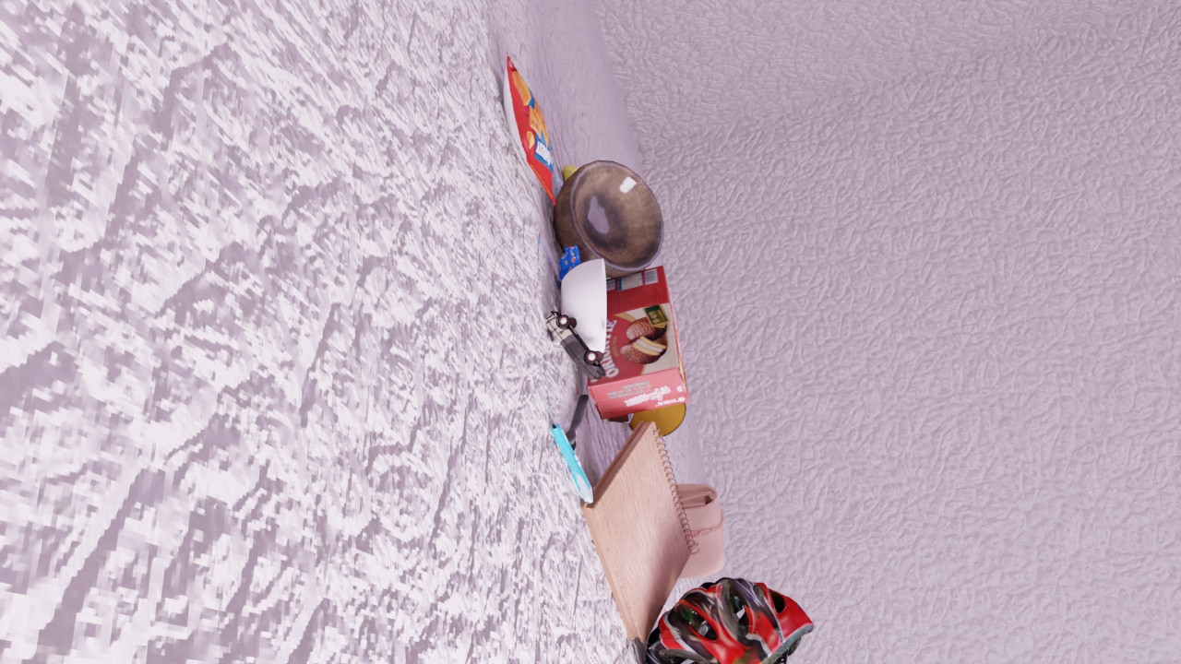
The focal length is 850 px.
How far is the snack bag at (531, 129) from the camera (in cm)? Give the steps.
Edge pixels: (507, 57), (551, 201)
Physical size ≈ 18.3 cm
Apparent size = √((551 − 507)² + (201 − 57)²) = 151 px
Depth = focal length × physical size / apparent size = 850 × 18.3 / 151 = 103.0 cm
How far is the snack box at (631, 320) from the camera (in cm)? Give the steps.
Edge pixels: (637, 272), (637, 412)
Physical size ≈ 18.3 cm
Apparent size = 412 − 272 = 140 px
Depth = focal length × physical size / apparent size = 850 × 18.3 / 140 = 111.1 cm
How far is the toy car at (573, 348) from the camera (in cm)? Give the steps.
Edge pixels: (549, 312), (602, 377)
Physical size ≈ 9.4 cm
Apparent size = √((602 − 549)² + (377 − 312)²) = 84 px
Depth = focal length × physical size / apparent size = 850 × 9.4 / 84 = 95.1 cm
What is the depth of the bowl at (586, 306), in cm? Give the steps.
Edge pixels: (590, 260), (590, 350)
Physical size ≈ 10.9 cm
Apparent size = 350 − 260 = 90 px
Depth = focal length × physical size / apparent size = 850 × 10.9 / 90 = 102.9 cm
